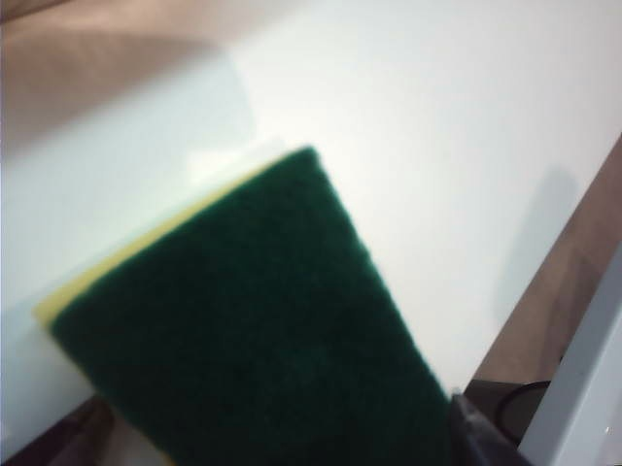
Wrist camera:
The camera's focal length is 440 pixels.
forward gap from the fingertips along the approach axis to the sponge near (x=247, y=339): 3 centimeters
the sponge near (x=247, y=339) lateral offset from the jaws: 1 centimeter to the left
